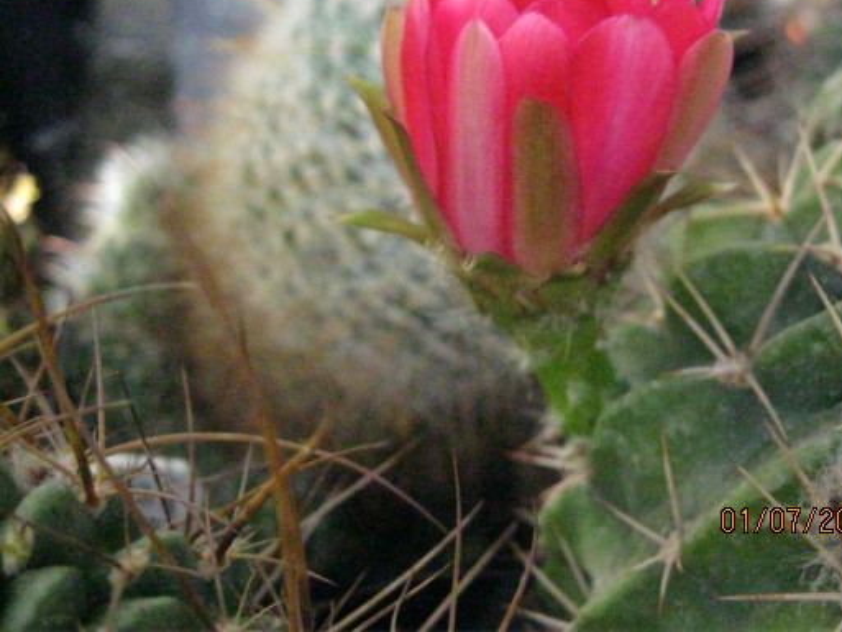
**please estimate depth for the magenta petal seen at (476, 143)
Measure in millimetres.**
174 mm.

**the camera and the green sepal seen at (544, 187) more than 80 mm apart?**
Yes.

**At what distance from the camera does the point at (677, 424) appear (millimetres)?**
198 mm.

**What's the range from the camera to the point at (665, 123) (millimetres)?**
178 mm.

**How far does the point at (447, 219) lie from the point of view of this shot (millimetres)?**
186 mm.

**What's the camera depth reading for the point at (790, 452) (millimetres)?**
182 mm.

